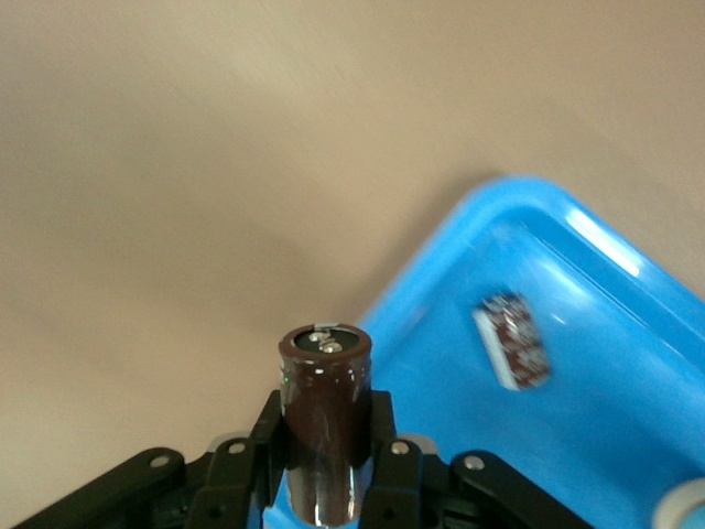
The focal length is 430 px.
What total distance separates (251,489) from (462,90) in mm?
222

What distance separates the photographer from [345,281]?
0.869ft

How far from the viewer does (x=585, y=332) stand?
0.807ft

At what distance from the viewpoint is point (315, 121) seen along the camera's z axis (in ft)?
0.826

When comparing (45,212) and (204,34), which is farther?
(45,212)

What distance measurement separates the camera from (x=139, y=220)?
0.913 feet

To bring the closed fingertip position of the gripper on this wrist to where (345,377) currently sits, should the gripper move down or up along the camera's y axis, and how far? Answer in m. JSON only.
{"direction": "up", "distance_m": 0.031}

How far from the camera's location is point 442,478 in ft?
0.368

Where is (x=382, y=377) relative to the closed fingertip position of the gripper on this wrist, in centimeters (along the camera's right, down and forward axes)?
(2.7, 0.6, 10.3)

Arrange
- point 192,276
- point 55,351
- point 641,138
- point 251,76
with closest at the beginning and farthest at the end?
point 641,138 → point 251,76 → point 192,276 → point 55,351

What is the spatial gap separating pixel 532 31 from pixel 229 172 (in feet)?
0.622

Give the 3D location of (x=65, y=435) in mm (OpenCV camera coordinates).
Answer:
(-215, 124, 314)

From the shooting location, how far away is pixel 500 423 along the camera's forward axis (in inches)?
10.33

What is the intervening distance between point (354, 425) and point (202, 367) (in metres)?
0.190

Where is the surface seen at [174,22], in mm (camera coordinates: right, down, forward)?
(-109, -148, 255)

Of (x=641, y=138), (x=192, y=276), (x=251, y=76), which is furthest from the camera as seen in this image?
(x=192, y=276)

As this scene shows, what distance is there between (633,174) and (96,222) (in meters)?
0.330

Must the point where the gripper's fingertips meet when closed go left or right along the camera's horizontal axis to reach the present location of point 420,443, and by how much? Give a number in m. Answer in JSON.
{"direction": "right", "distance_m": 0.031}

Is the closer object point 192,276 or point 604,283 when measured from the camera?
point 604,283

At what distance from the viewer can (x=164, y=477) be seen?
0.105 m

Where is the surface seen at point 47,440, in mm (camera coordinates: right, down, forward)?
(-230, 128, 316)

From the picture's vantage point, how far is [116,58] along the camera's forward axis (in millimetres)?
263

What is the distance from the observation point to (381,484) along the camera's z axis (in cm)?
9.6

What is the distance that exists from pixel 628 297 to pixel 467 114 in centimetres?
13.3

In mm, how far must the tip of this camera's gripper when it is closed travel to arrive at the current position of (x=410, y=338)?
107

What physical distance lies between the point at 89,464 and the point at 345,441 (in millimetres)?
284

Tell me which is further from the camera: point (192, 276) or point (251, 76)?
point (192, 276)
